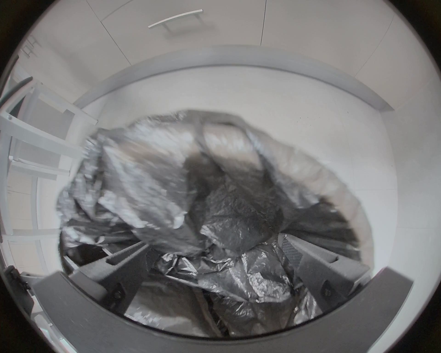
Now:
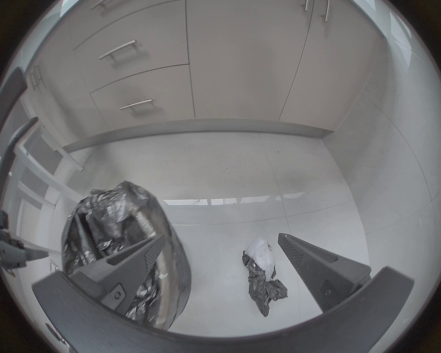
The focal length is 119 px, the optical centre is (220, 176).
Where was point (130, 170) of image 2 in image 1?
[162, 112]
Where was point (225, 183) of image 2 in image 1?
[300, 136]
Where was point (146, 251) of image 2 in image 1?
on the gripper
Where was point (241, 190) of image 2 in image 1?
[317, 149]
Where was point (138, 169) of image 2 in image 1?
[175, 109]
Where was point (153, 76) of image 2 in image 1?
out of view
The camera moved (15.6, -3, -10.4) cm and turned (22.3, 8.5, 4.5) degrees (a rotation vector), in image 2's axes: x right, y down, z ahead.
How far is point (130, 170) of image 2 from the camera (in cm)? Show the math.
Match in image 1: (162, 112)
Lens distortion: too large to triangulate
Depth ≈ 46.7 cm
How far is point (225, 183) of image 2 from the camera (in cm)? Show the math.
Match in image 1: (300, 136)
Lens distortion: too large to triangulate
Depth ≈ 44.9 cm
